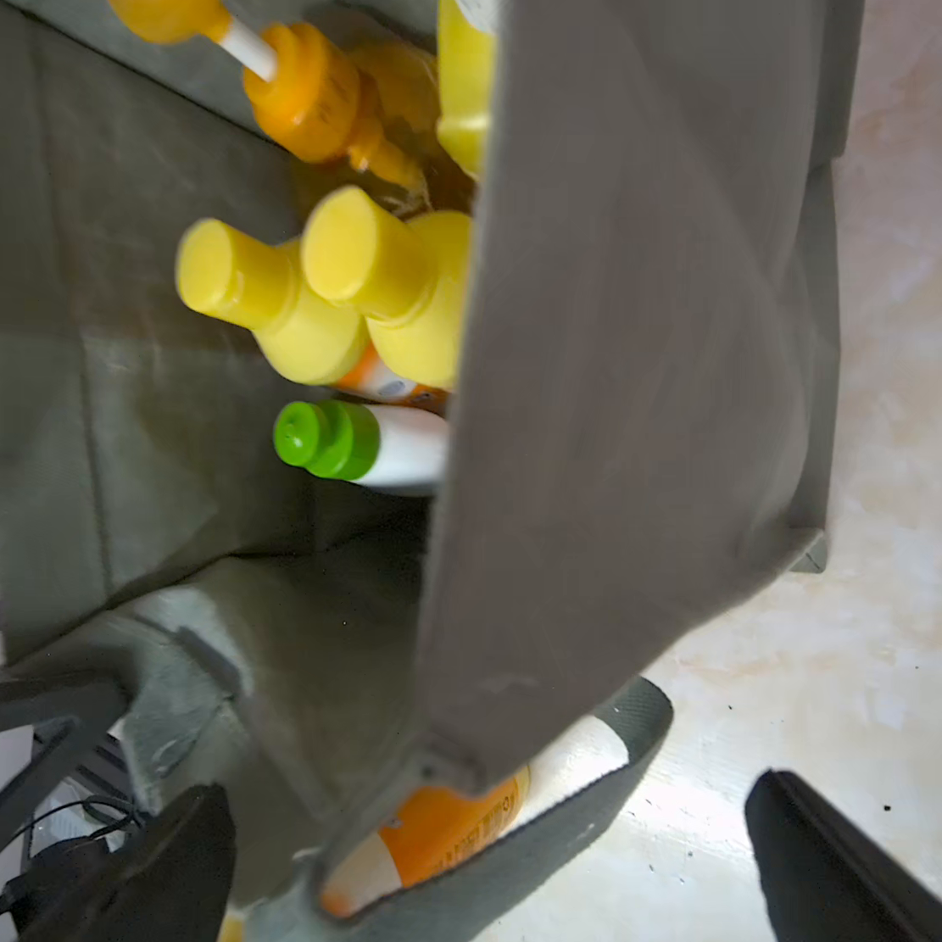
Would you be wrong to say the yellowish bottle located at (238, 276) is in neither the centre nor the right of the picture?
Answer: no
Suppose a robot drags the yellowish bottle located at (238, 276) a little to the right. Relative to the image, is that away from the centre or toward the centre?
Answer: toward the centre
